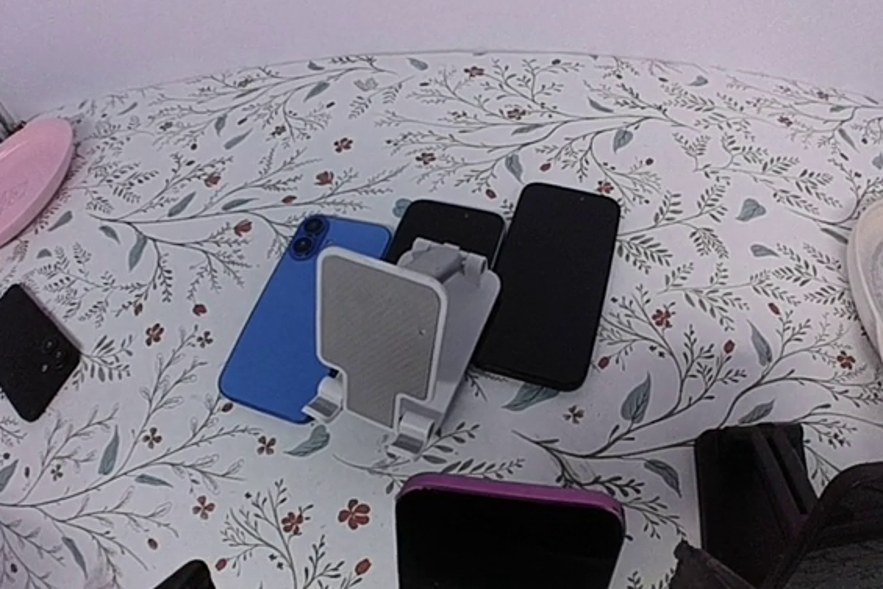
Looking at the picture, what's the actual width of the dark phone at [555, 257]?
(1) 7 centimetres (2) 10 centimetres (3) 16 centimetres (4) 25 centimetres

(1)

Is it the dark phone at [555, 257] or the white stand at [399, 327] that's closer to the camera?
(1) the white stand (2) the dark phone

(1)

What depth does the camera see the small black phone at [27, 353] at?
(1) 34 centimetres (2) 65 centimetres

(1)

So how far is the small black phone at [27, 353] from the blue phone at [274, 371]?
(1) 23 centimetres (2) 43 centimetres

(1)

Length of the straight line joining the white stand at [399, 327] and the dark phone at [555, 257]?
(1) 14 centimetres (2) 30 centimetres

(1)

